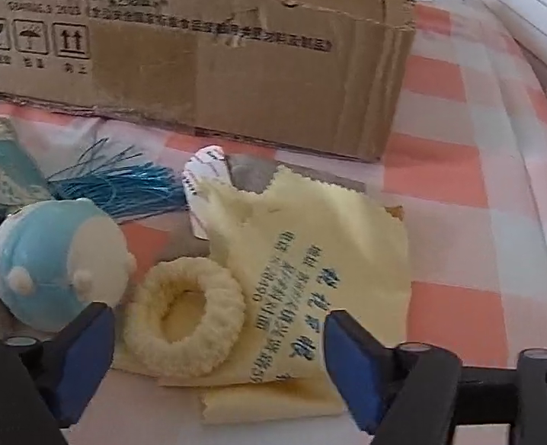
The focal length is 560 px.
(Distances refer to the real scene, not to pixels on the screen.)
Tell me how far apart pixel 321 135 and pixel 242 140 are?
42mm

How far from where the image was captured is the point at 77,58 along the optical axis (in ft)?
0.89

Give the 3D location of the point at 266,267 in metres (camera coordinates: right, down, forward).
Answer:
(-0.002, 0.016, 0.201)

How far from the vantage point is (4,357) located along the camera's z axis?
0.08 m

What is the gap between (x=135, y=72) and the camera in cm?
27.3

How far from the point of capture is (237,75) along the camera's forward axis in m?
0.27

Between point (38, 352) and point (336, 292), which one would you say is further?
point (336, 292)

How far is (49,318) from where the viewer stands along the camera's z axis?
0.17 m

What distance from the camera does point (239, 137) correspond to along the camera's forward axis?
29.4 centimetres

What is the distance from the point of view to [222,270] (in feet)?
0.64

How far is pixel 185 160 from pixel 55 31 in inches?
3.76

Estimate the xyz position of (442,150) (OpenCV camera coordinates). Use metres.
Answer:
(0.096, -0.039, 0.310)

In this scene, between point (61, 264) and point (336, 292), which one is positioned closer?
point (61, 264)

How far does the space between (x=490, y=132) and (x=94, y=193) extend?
0.24 m

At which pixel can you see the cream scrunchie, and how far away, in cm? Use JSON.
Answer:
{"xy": [187, 308], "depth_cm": 19.8}

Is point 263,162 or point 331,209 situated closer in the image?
point 331,209

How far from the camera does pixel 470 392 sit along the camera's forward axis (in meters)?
0.09

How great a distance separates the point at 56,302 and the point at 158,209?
91 millimetres
